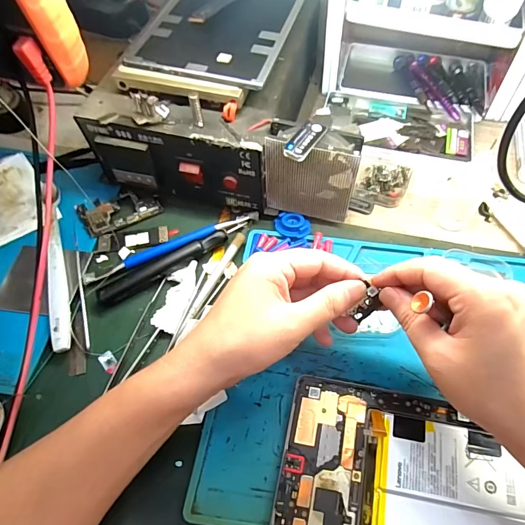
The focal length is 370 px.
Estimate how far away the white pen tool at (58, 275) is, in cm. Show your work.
Edge pixels: (54, 202), (61, 352)
Real span parallel to the image plane ~ 13.5 cm
Span in the image = sqrt((61 - 54)**2 + (352 - 202)**2) = 150 px
Distance from the camera = focal length * real span / span in the image = 370 * 13.5 / 150 = 33.3 cm
